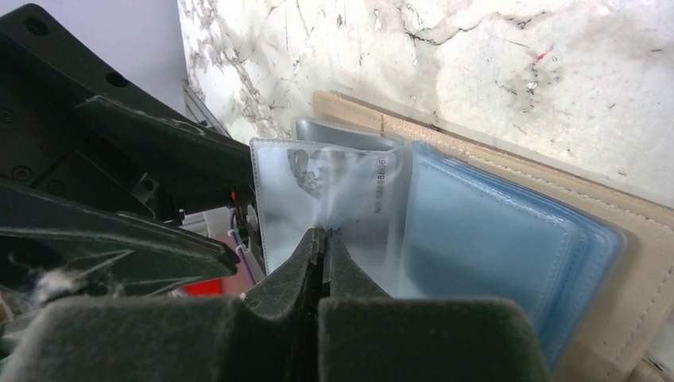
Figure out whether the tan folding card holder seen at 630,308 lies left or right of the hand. I'd say right.
